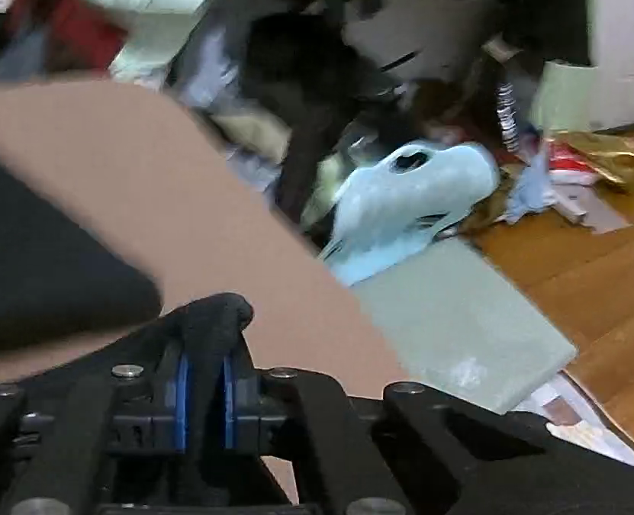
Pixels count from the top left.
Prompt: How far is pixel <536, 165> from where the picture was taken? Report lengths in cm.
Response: 141.0 centimeters

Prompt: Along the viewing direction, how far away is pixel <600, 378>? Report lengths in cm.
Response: 103.3 centimeters

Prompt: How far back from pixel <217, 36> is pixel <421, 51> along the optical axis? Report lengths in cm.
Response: 21.4 centimeters

